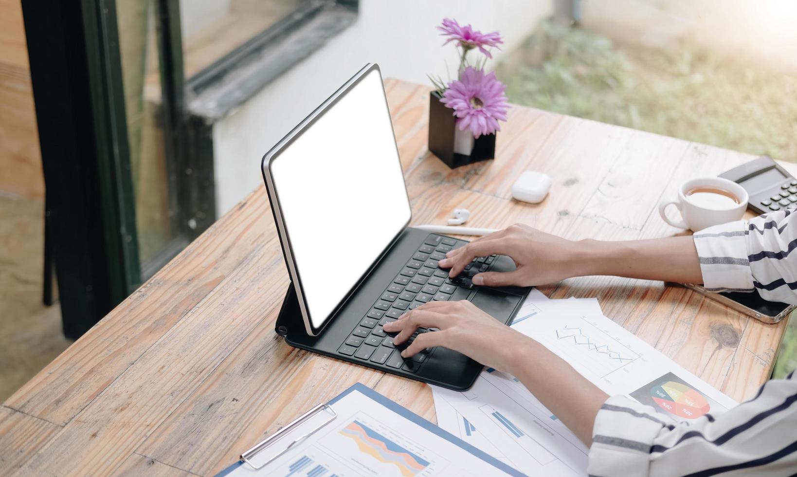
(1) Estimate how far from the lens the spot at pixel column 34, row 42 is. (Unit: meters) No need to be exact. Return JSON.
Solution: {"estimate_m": 1.78}
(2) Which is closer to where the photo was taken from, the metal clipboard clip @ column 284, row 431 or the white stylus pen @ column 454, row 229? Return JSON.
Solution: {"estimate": "metal clipboard clip"}
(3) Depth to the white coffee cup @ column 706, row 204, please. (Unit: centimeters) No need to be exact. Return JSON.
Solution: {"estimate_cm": 142}
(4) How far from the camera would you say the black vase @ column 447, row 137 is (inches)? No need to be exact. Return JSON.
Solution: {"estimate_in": 62}
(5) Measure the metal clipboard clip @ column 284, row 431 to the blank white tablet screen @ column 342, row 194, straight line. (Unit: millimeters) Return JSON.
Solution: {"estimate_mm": 291}
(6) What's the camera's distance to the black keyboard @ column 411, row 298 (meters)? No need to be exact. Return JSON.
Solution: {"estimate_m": 1.29}
